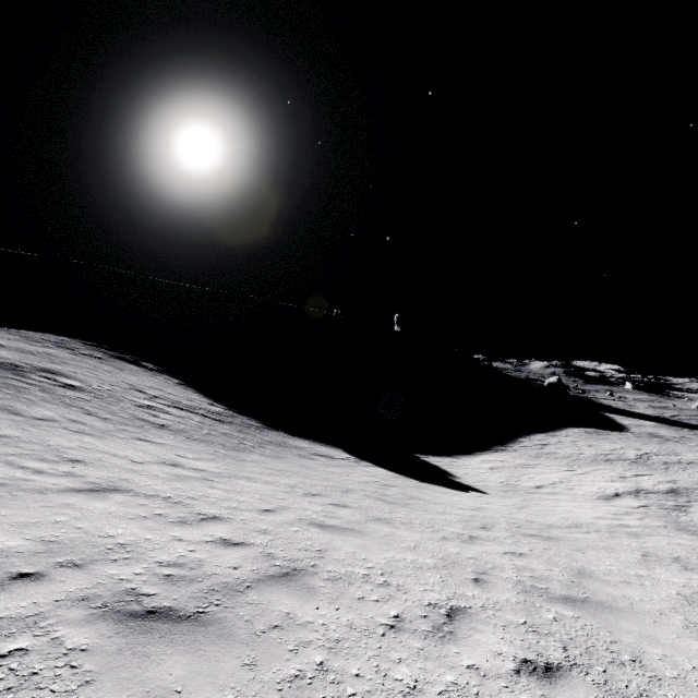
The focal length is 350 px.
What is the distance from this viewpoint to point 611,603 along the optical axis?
5543 millimetres

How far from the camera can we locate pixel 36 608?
312 centimetres

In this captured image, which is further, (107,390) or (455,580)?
(107,390)

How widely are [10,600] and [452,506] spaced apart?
36.6ft

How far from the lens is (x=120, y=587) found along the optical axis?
366cm

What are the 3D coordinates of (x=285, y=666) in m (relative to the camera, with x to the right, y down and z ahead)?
(-0.56, 2.78, 3.05)

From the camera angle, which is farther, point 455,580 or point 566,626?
point 455,580

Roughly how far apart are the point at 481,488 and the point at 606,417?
159ft

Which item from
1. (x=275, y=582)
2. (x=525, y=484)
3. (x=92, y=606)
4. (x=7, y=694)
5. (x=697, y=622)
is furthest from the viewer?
(x=525, y=484)

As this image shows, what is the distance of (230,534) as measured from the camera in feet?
18.3

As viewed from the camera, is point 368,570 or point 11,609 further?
point 368,570

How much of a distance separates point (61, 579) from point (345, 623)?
2987 millimetres

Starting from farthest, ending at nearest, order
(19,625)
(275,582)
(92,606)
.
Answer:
1. (275,582)
2. (92,606)
3. (19,625)

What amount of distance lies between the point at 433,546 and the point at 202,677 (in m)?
5.29

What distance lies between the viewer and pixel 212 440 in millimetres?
14953

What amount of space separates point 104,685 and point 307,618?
1906 millimetres

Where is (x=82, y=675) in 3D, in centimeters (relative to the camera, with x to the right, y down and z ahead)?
(-195, 239, 256)

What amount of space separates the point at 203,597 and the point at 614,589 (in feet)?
22.7

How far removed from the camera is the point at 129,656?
2818mm

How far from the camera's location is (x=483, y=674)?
132 inches

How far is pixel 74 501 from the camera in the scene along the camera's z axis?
563 cm

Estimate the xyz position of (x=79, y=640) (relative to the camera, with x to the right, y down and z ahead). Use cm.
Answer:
(-221, 239, 286)

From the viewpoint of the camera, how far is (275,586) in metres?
4.32
